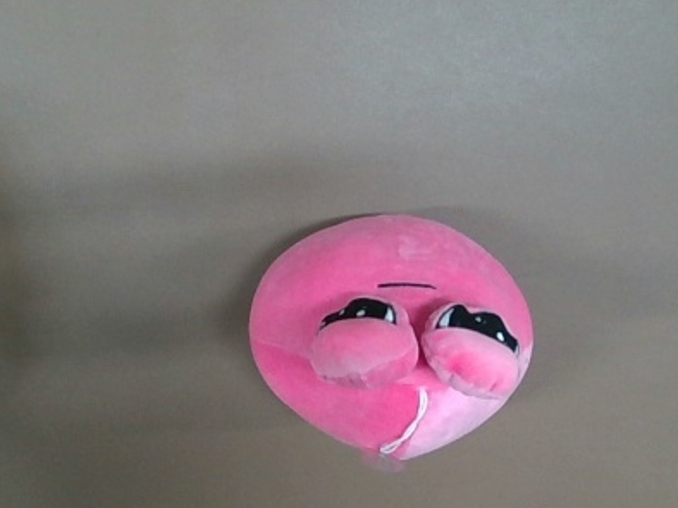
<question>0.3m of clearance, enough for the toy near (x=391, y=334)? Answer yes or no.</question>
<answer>Yes.</answer>
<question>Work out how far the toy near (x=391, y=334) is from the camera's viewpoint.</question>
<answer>It's roughly 12.9in from the lens.</answer>
